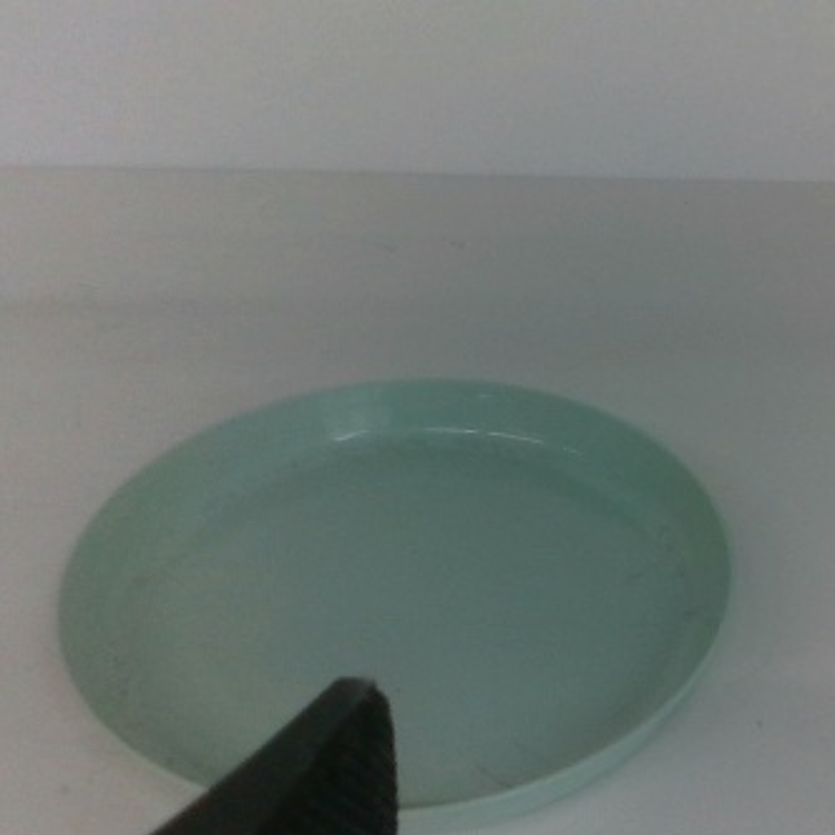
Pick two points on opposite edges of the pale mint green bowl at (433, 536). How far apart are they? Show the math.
Real size ≈ 18.4 cm
Edge pixels: (92, 526), (700, 661)
Size in pixels = √((700 - 92)² + (661 - 526)²) = 623 px
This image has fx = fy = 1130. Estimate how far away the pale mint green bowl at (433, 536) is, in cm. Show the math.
Distance from the camera = focal length · real size / size in pixels = 1130 · 18.4 / 623 = 33.4 cm
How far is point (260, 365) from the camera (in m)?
0.448
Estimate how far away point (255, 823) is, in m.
0.084
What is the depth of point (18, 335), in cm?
46.2
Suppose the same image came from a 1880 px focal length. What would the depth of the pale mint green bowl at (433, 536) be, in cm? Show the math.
Distance from the camera = focal length · real size / size in pixels = 1880 · 18.4 / 623 = 55.5 cm
